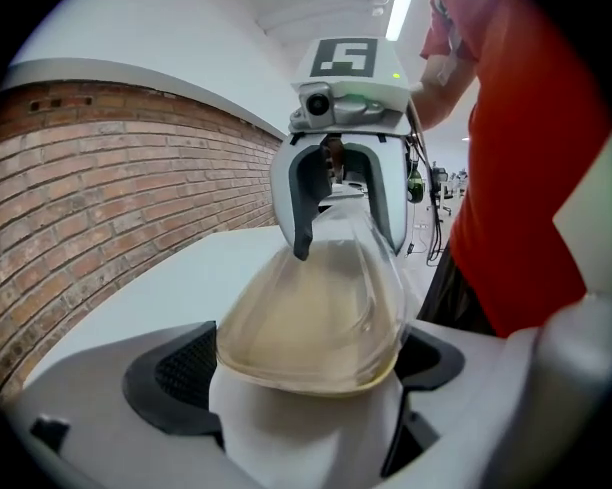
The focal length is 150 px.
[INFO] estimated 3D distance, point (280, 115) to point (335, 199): 1088 mm.
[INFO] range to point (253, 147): 1129 mm.
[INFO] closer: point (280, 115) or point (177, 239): Point (177, 239).
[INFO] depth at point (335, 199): 1309 mm.
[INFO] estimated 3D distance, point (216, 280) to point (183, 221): 514 mm.
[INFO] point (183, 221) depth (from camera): 569 mm.
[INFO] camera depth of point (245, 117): 879 mm.
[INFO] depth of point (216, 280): 266 mm.
